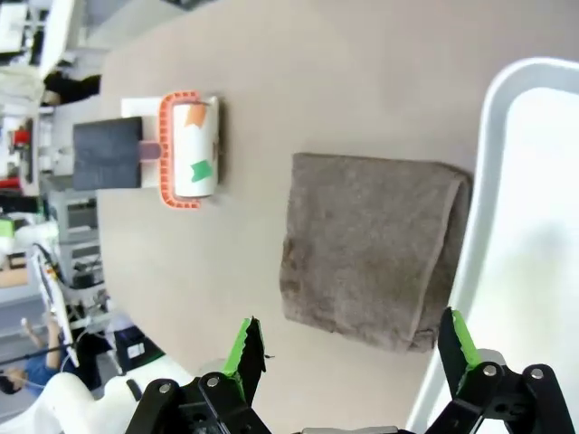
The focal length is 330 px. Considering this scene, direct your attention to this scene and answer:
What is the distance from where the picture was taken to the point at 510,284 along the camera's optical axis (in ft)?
0.67

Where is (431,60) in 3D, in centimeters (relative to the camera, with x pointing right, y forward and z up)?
(11.3, 21.5, 12.8)

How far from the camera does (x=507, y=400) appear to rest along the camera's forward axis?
7.1cm

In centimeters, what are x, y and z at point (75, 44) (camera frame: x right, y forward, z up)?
(-90.8, 107.2, 79.1)

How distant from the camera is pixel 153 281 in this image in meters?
0.56

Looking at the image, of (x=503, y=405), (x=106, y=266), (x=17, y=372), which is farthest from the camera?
(x=17, y=372)

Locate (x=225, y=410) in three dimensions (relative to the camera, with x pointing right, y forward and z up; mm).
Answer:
(-16, 77, -48)

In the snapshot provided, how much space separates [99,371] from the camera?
2.44m

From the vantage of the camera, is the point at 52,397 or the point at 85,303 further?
the point at 85,303

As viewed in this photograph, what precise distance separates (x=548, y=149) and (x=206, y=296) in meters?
0.43

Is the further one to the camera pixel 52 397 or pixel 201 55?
pixel 52 397

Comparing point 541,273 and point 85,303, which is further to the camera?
point 85,303

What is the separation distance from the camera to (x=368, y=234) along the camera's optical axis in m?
0.25

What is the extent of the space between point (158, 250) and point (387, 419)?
42.6 cm

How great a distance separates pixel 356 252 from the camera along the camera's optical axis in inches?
10.00

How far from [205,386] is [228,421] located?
0.64 inches

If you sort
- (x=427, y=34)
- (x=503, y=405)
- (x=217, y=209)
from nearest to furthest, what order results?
1. (x=503, y=405)
2. (x=427, y=34)
3. (x=217, y=209)

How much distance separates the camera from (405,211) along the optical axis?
22.6 centimetres

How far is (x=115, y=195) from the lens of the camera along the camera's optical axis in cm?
62.8

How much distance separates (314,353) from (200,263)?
20.5cm

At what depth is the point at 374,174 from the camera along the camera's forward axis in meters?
0.24

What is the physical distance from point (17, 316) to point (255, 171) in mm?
5513

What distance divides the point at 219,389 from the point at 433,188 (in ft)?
0.62
